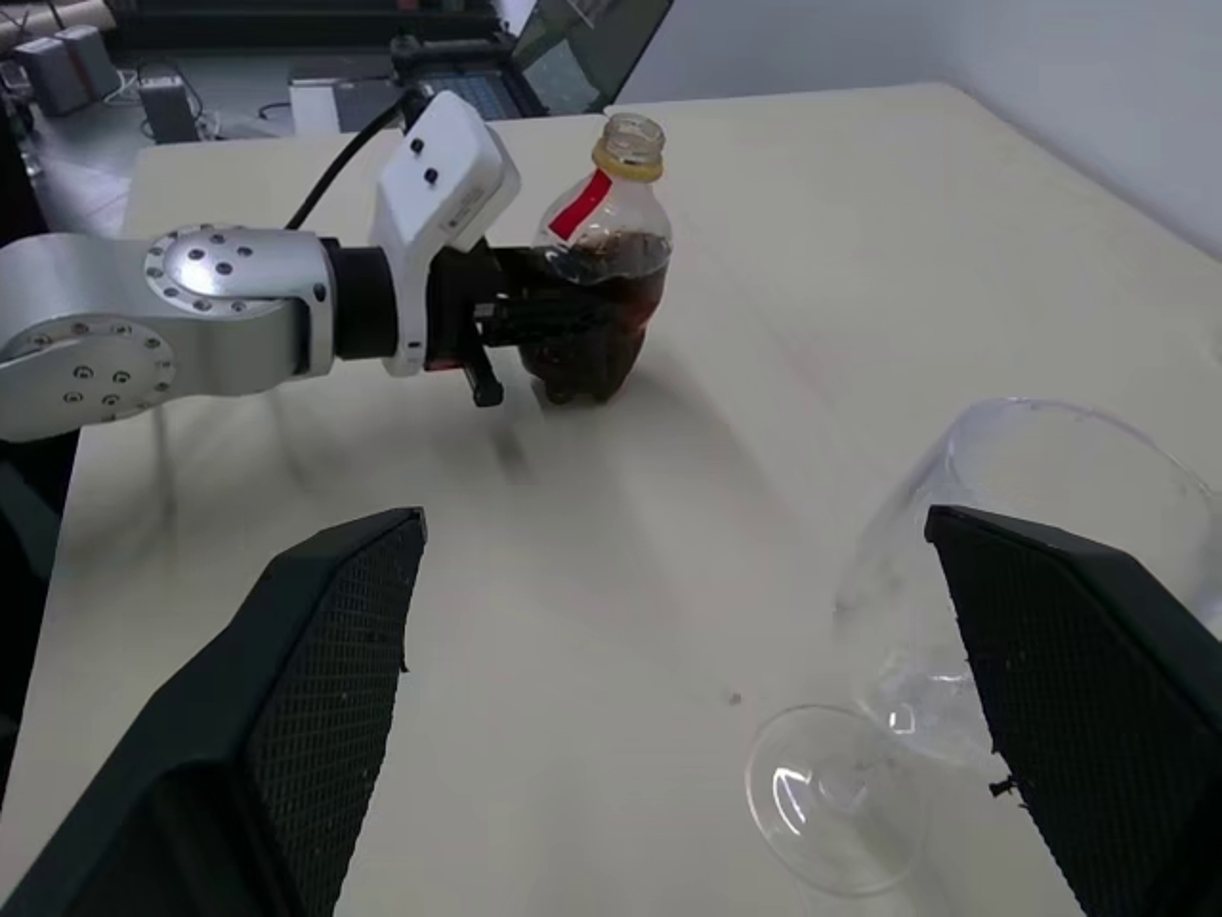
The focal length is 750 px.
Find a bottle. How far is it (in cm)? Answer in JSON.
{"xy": [604, 237], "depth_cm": 34.1}
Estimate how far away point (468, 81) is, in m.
0.994
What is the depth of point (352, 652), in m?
0.076
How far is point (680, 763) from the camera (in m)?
0.279
